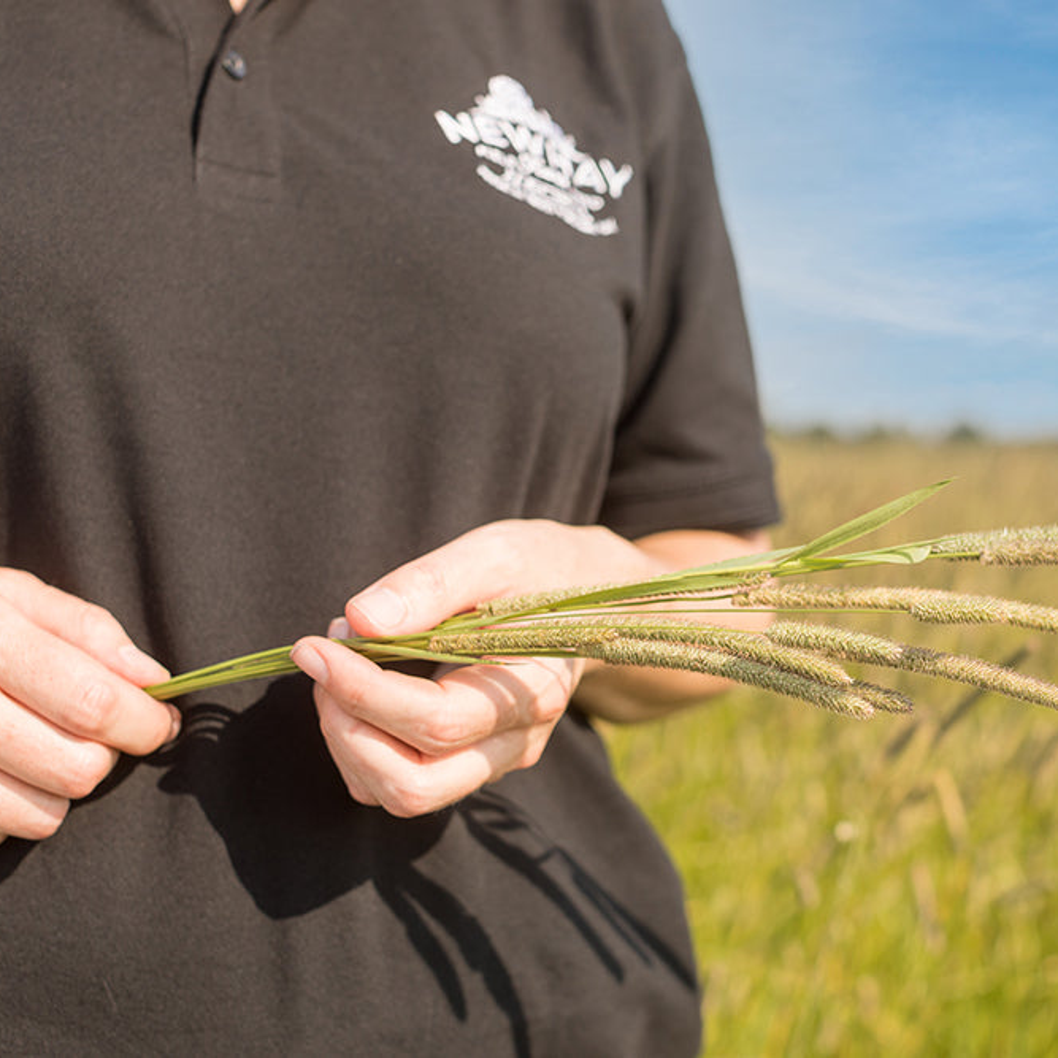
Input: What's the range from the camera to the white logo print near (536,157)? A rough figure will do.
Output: ~65 centimetres.
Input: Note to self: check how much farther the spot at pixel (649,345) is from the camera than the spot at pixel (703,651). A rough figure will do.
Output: ~32 centimetres.
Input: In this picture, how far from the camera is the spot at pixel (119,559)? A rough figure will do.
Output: ~55 centimetres.
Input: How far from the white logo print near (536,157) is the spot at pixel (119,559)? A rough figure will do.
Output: ~25 centimetres.
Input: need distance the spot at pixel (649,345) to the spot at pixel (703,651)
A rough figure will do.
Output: ~35 centimetres.
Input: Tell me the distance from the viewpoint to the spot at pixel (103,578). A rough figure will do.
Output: ~55 centimetres.
